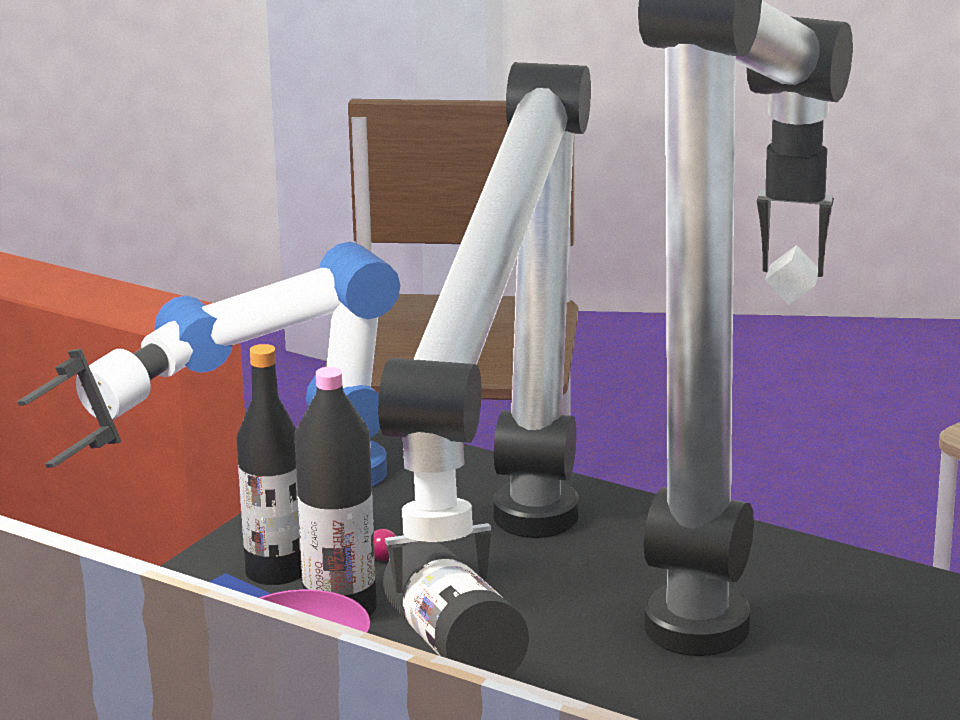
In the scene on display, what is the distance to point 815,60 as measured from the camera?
260.4 cm

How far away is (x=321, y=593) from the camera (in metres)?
2.653

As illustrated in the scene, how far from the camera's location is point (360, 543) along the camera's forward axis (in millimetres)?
2651

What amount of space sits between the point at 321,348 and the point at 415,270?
364 mm

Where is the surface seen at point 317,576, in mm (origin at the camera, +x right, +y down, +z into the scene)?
(-192, 256, 2663)

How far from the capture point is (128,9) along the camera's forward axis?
5237mm

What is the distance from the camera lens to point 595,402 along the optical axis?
195.13 inches

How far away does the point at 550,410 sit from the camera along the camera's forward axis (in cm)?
283.9

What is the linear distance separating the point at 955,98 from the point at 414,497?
101.25 inches

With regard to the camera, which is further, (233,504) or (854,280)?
(854,280)

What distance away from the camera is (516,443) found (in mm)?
2839

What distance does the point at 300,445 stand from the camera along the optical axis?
260.6 centimetres

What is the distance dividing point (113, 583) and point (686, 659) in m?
0.825

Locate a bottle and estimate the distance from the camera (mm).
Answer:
(335, 495), 2613 mm

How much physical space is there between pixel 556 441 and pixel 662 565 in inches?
11.41

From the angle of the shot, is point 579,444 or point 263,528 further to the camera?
point 579,444

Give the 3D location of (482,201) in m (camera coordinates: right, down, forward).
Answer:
(0.003, -0.182, 2.585)

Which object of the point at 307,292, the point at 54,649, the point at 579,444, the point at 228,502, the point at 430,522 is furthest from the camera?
the point at 579,444
